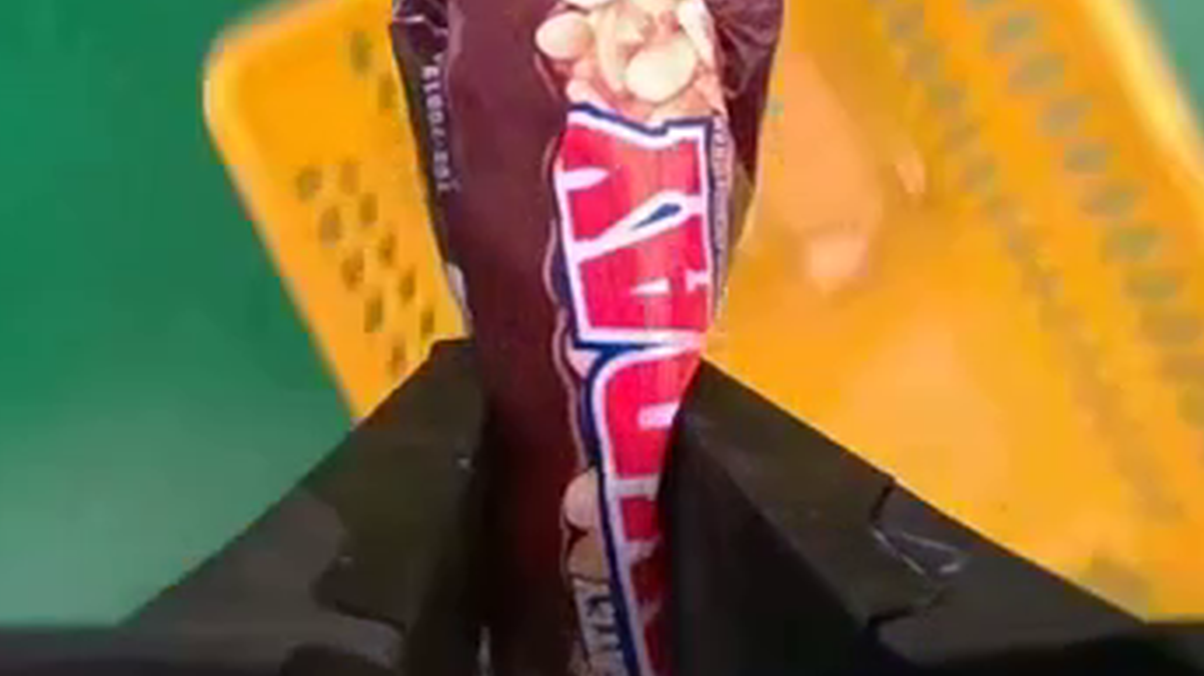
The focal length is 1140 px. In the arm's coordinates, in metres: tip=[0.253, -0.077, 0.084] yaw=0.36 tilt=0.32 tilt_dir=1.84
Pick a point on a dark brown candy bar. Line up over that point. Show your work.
Dark brown candy bar: pixel (593, 106)
Spot straight below the gripper: (563, 387)
Offset right in the image ~ -0.001 m
Offset up in the image ~ 0.026 m
Image right, in the arm's axes = (cos(yaw), sin(yaw)) = (cos(0.36), sin(0.36)) = (0.936, 0.352)
Image up, in the arm's axes = (-sin(yaw), cos(yaw)) = (-0.352, 0.936)
Move = offset right * image right + offset up * image up = -0.001 * (0.936, 0.352) + 0.026 * (-0.352, 0.936) = (-0.010, 0.024) m
New position = tip + move = (0.253, -0.077) + (-0.010, 0.024) = (0.243, -0.053) m
Length of the move = sqrt((-0.010)**2 + 0.024**2) = 0.026 m
Lined up to begin with (within 0.02 m)? 0.026 >= 0.02, so no
